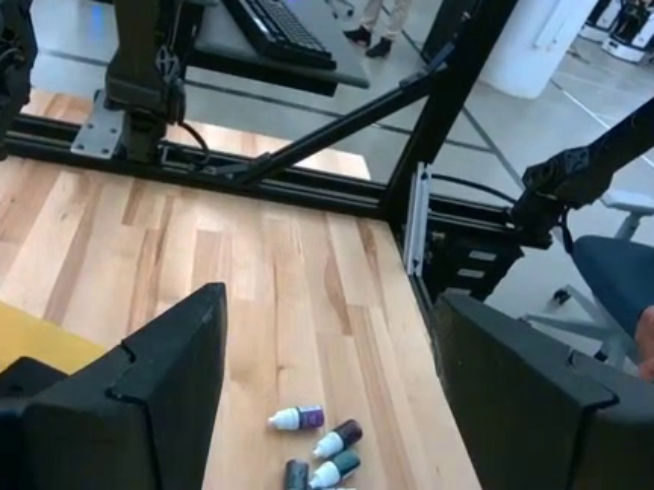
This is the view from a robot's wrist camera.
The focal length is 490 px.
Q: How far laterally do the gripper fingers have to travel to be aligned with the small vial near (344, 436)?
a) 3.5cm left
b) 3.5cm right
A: b)
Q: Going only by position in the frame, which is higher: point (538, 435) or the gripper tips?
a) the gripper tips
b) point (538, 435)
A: a)
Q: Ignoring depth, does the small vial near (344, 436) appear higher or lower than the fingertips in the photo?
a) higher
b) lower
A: b)
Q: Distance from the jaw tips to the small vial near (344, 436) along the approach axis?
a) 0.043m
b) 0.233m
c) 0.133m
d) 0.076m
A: b)
